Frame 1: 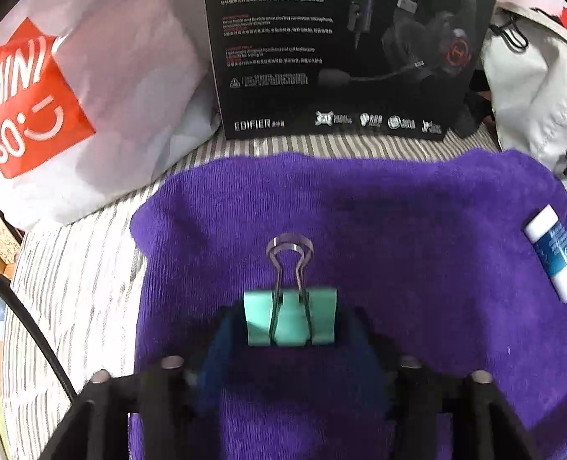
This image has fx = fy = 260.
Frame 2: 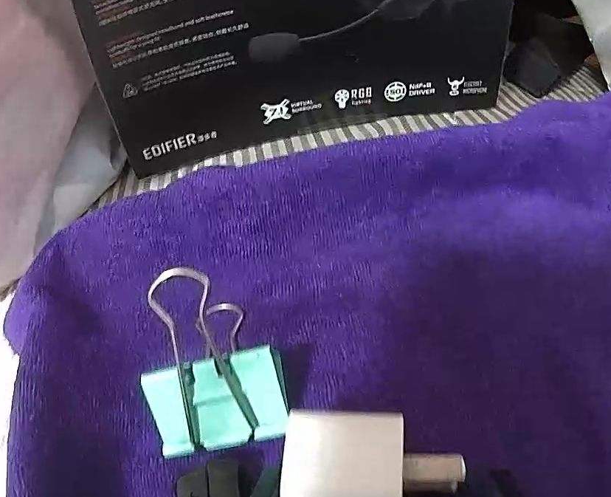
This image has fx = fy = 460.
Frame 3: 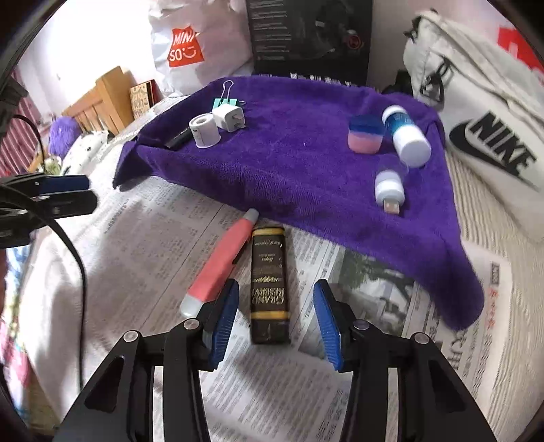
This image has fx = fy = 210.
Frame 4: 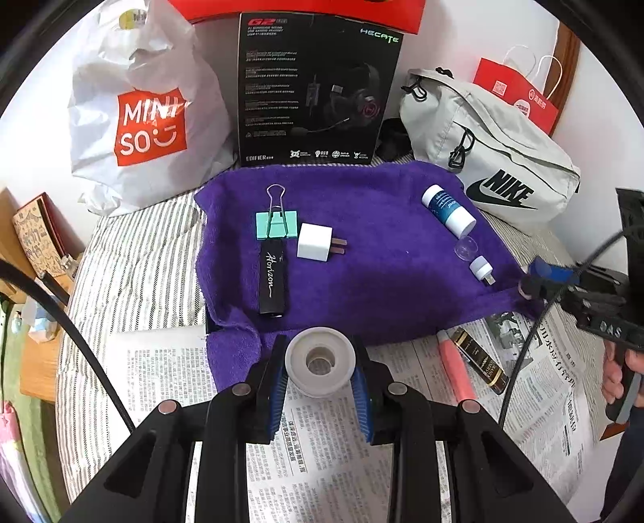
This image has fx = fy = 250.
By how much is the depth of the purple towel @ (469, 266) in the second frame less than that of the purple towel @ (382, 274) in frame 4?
0.076 m

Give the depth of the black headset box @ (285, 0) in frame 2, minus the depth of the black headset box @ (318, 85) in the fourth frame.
-0.058 m

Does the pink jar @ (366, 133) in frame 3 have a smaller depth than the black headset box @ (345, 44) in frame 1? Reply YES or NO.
NO

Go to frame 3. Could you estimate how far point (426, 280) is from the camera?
0.110 m

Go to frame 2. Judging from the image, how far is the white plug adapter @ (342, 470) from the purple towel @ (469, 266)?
0.096 m

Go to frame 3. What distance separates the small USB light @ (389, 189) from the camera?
0.133 m

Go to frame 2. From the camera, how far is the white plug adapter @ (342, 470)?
0.093 m

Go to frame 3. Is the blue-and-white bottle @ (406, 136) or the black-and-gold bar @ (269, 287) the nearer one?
the black-and-gold bar

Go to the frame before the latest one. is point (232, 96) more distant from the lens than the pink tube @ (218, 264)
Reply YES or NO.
YES

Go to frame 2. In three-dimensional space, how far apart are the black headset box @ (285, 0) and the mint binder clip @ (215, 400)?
0.172 m

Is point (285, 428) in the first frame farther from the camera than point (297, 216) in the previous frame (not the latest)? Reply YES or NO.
NO

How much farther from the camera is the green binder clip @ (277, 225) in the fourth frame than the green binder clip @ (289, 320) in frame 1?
0.133 m

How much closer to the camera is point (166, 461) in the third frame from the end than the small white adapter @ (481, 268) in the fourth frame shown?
0.109 m

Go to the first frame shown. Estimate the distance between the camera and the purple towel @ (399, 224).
0.148 m

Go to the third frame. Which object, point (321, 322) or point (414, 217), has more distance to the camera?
point (414, 217)

